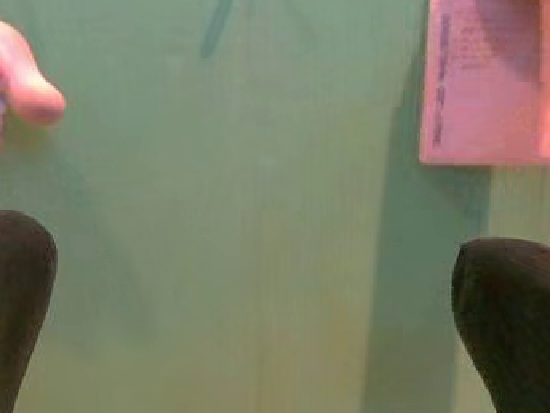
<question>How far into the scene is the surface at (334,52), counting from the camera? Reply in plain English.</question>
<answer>0.209 metres or so.</answer>
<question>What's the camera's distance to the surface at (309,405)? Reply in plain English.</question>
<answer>I'd estimate 0.237 metres.</answer>
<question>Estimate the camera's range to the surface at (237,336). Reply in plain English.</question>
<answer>About 0.218 metres from the camera.</answer>
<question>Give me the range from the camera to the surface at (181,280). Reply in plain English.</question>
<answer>0.205 metres.</answer>
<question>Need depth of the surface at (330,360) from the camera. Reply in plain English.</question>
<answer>Maybe 0.236 metres.</answer>
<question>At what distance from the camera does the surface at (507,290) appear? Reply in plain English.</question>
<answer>Estimated at 0.091 metres.</answer>
